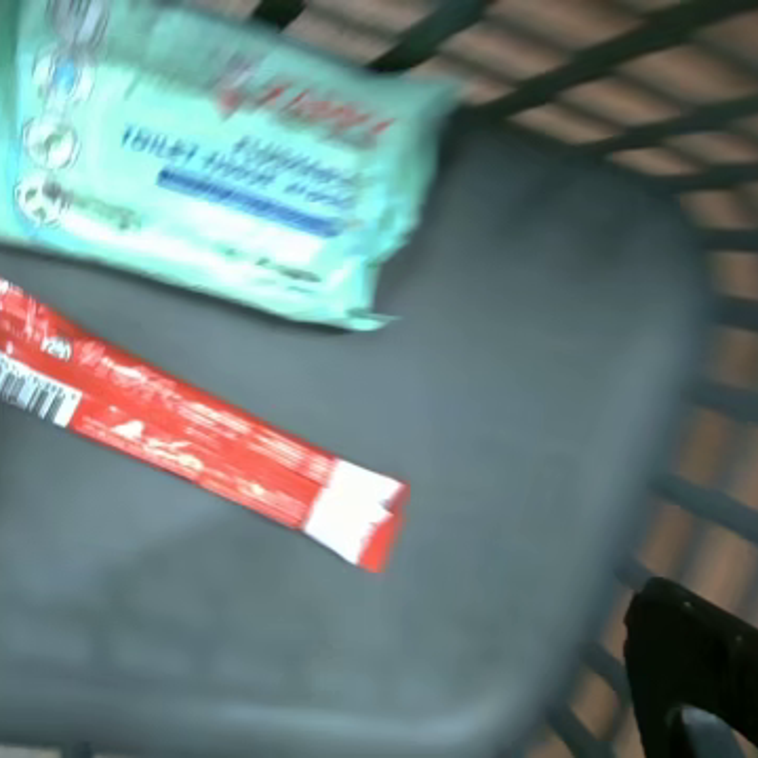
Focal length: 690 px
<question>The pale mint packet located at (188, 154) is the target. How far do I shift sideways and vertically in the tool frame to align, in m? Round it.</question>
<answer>Move the gripper 0.02 metres to the left and 0.05 metres up.</answer>
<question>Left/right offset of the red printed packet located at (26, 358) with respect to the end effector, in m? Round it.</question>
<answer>It's 0.08 metres to the left.</answer>
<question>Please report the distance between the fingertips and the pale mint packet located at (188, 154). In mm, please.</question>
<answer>It's 120 millimetres.</answer>
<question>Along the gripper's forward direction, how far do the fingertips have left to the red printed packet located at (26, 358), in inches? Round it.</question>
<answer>Approx. 5 inches.</answer>
